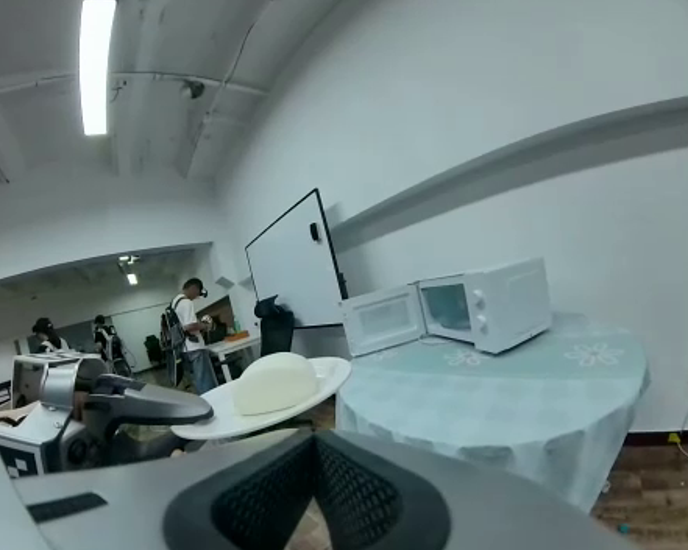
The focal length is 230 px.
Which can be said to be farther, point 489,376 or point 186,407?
point 489,376

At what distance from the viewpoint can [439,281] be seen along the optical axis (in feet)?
2.968

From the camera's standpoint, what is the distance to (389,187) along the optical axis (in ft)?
4.354

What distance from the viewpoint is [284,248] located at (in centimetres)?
182.5

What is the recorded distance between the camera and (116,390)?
12.8 cm

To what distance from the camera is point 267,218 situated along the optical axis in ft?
7.288

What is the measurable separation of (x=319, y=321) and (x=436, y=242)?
0.927 meters

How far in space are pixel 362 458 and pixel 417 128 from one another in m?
1.432

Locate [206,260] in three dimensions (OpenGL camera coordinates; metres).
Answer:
(-2.112, 0.265, -3.296)

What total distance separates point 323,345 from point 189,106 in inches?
114.64

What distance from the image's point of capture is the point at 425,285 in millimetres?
1002

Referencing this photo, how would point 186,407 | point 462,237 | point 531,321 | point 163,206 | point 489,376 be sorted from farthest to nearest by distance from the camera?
point 163,206 → point 462,237 → point 531,321 → point 489,376 → point 186,407

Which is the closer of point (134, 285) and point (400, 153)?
point (400, 153)

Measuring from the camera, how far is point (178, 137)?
2.354m

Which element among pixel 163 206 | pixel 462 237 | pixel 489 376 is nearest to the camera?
pixel 489 376

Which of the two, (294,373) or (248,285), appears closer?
(294,373)

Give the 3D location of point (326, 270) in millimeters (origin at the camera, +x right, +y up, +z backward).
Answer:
(-110, 31, -1530)

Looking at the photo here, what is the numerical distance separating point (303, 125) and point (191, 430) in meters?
2.071

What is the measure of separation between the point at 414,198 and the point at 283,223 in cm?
97.8

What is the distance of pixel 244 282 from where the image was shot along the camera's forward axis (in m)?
2.762

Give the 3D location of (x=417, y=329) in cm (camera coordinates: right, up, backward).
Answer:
(33.5, -24.0, -103.6)

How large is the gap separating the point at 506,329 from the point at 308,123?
72.65 inches

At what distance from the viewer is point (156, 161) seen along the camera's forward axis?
252.2 cm
